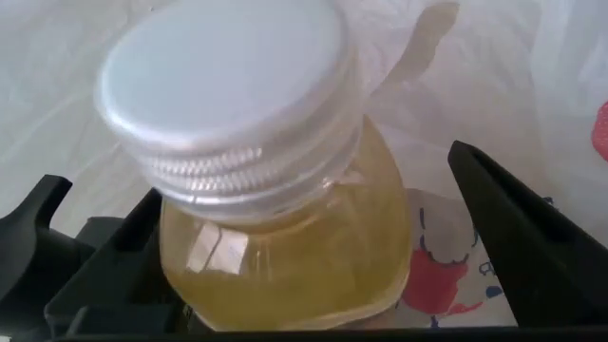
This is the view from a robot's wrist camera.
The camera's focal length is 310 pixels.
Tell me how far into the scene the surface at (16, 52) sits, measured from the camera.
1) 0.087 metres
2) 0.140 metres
2)
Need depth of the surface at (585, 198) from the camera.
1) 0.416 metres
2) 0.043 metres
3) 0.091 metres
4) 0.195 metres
4)
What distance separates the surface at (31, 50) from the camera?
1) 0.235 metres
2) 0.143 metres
2)
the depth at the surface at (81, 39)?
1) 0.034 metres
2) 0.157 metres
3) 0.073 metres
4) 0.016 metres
2)
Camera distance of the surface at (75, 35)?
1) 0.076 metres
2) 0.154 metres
2)
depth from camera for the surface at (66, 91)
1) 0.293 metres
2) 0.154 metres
2)
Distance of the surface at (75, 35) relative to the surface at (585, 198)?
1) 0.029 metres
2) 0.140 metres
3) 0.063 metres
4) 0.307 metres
4)
